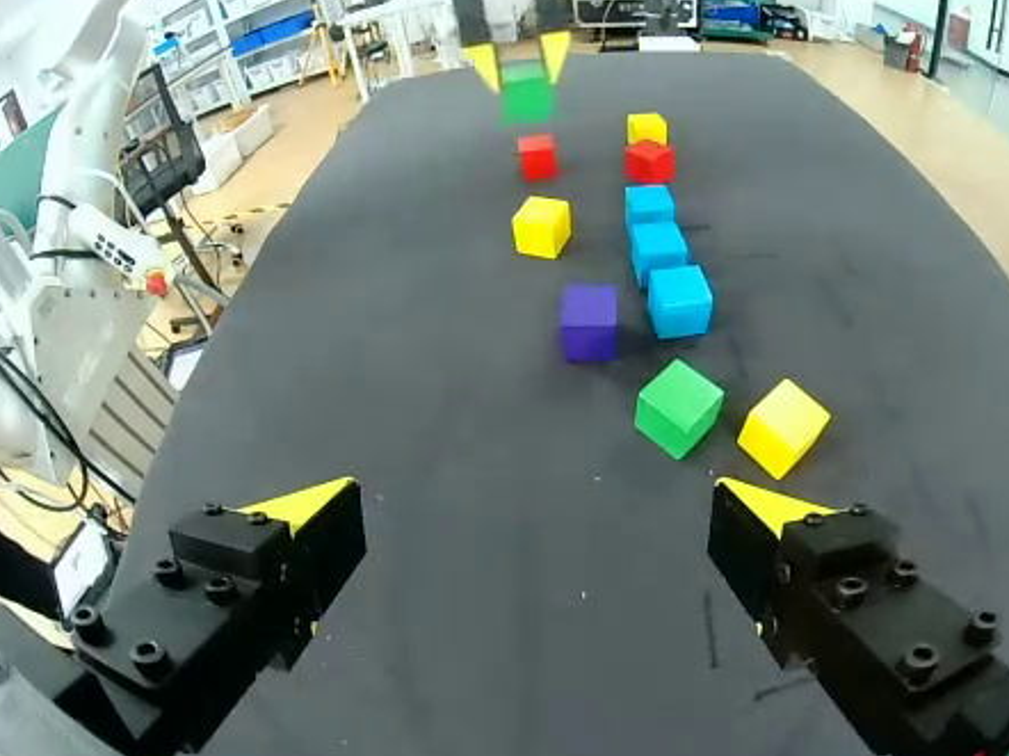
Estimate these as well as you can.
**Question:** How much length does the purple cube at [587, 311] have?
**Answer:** Around 4.3 centimeters long.

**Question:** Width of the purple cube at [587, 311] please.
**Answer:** 3.0 centimeters, roughly.

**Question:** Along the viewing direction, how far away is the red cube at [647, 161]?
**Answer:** 37.9 centimeters or so.

